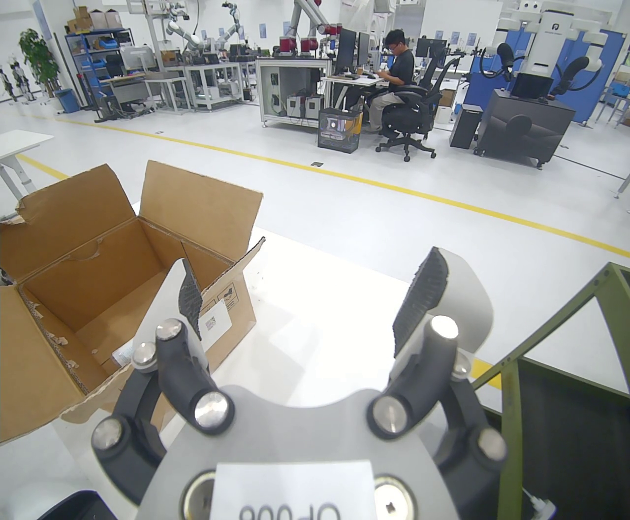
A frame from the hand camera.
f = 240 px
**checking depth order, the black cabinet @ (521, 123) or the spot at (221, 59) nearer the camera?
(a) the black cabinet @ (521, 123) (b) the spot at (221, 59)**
a

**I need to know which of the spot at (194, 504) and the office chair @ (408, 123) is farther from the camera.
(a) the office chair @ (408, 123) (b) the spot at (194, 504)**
a

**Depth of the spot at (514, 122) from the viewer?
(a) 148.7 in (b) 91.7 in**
b

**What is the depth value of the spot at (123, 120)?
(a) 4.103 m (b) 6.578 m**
a

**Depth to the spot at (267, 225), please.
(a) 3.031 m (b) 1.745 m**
b

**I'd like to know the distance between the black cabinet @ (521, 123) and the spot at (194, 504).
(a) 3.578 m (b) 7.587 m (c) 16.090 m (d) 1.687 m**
a

